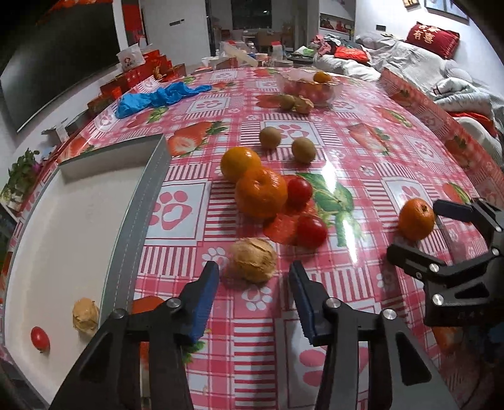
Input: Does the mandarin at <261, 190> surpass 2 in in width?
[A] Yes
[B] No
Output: [B] No
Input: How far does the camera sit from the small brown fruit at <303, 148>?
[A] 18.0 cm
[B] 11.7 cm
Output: [A] 18.0 cm
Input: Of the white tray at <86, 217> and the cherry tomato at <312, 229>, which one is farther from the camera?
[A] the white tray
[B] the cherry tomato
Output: [A] the white tray
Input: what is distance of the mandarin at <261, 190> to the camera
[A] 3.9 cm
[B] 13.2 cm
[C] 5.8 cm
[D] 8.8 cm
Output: [B] 13.2 cm
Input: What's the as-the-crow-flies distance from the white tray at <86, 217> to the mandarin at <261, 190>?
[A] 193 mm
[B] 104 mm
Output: [A] 193 mm
